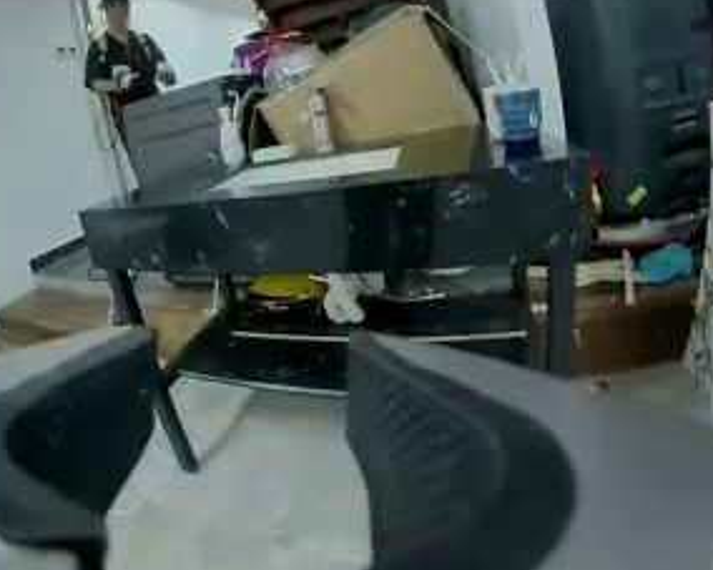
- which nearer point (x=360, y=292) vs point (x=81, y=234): Point (x=360, y=292)
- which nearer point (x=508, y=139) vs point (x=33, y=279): Point (x=508, y=139)
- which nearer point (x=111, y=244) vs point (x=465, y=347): Point (x=111, y=244)
